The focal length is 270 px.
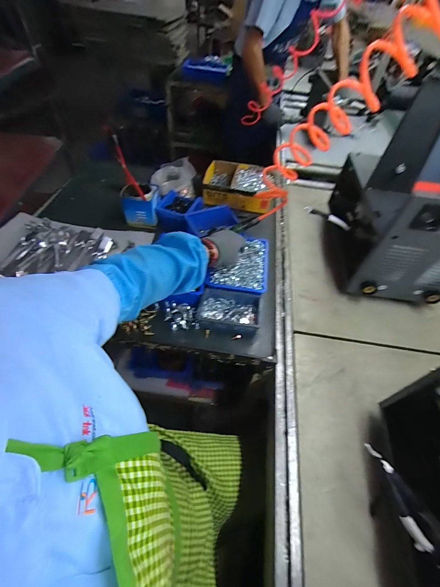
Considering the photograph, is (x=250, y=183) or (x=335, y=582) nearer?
(x=335, y=582)

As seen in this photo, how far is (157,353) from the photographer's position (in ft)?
3.12

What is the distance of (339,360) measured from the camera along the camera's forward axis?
62.2 centimetres

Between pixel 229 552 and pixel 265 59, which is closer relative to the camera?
pixel 229 552

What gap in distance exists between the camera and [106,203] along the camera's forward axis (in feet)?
3.18

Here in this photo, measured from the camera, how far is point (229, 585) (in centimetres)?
52.8

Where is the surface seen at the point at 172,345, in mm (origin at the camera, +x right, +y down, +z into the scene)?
(-108, 118, 605)

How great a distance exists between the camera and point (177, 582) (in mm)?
385

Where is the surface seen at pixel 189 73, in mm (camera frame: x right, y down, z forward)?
(-231, -1666, 2029)

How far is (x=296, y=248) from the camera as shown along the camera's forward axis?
0.86 metres

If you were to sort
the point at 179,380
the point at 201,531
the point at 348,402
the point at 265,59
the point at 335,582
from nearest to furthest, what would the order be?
the point at 335,582 → the point at 201,531 → the point at 348,402 → the point at 179,380 → the point at 265,59

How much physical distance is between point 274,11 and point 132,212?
3.895ft

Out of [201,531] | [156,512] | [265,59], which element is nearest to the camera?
[156,512]

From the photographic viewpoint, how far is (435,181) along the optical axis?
1.614 feet

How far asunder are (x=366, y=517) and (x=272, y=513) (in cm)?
15.4

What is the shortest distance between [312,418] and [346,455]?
0.08 meters

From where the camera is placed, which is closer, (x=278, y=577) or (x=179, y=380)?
(x=278, y=577)

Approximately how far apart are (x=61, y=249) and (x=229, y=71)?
176.2 cm

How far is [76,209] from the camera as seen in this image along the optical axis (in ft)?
3.19

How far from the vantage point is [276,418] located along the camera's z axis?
21.17 inches

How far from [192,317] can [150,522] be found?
41.9 cm

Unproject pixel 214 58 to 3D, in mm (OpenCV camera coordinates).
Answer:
(-44, -1946, 2220)

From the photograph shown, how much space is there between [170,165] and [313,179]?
646 millimetres
